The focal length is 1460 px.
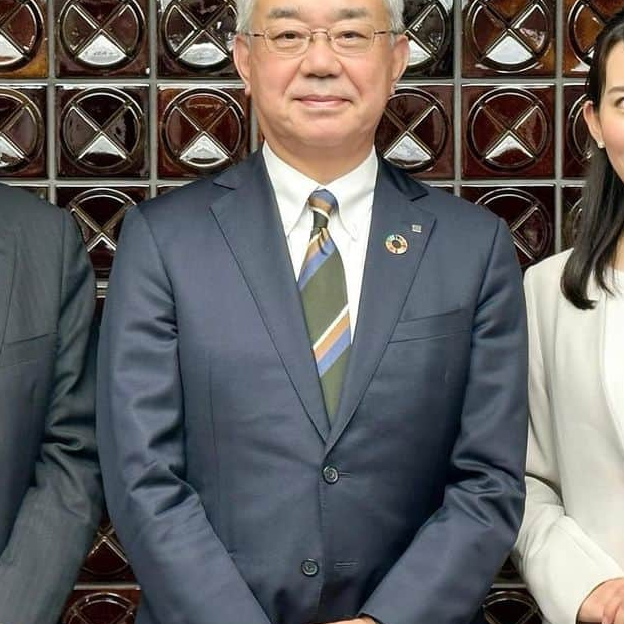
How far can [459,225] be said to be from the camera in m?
2.34

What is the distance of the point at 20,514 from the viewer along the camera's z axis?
2215mm

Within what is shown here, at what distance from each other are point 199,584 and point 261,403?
284mm

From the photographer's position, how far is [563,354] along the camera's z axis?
2.32m

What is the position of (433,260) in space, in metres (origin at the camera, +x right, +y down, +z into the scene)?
(0.19, -0.08, 2.29)

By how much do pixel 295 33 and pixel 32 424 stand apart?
731 millimetres

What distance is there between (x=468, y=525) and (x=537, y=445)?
28 centimetres

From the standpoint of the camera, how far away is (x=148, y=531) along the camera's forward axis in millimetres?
2121

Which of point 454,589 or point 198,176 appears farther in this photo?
point 198,176

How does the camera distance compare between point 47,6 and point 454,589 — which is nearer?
point 454,589

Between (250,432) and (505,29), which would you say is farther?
(505,29)

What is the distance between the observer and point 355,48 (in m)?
2.28

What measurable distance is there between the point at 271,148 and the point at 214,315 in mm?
321

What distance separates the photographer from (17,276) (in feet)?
7.46

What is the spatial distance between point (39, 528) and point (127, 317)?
0.34 metres

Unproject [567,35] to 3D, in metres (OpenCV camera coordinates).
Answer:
(0.52, -0.57, 2.99)

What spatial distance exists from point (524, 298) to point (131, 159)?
1.00m

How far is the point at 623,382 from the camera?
2255 millimetres

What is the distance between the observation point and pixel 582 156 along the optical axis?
119 inches

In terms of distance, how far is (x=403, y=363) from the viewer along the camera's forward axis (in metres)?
2.22

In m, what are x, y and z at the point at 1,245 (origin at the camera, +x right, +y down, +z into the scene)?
(-0.49, -0.10, 2.28)
